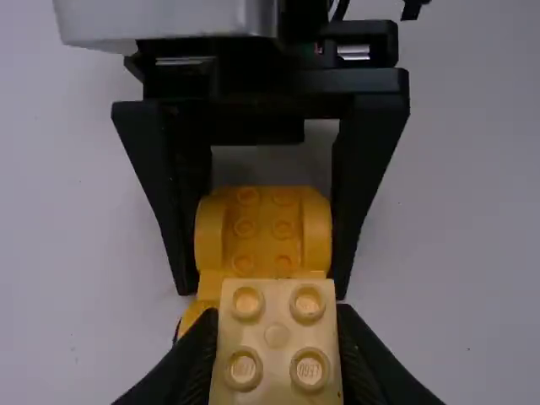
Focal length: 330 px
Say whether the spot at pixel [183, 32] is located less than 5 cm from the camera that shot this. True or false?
false
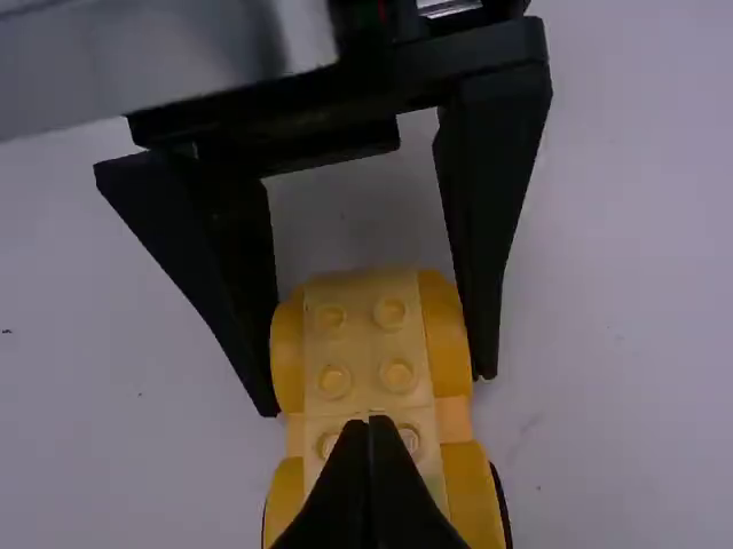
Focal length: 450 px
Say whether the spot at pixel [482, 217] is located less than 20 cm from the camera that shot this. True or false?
true
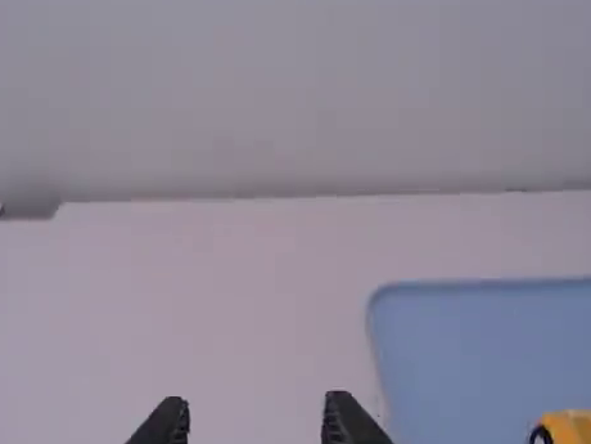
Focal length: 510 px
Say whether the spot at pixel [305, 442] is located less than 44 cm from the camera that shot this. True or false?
true
